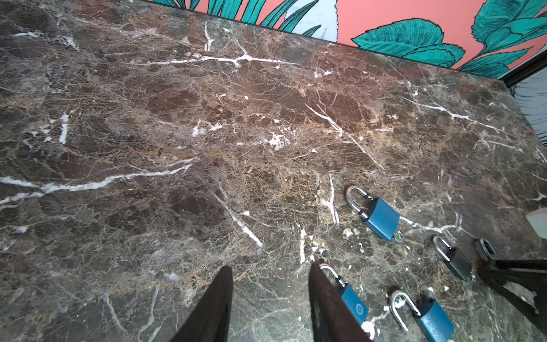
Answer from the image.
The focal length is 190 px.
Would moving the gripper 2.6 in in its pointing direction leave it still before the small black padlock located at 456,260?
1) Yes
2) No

1

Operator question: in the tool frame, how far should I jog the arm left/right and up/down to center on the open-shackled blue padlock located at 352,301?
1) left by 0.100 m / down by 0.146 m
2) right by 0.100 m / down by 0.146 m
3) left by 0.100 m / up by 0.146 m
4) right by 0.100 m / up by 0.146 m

2

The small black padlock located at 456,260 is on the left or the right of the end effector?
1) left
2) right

2

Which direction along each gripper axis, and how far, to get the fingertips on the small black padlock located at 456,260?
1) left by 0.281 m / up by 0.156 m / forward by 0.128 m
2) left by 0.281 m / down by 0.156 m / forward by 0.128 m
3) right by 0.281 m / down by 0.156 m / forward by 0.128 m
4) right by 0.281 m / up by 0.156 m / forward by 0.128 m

3

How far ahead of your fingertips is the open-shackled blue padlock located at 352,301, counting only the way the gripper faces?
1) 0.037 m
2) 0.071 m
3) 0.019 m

2

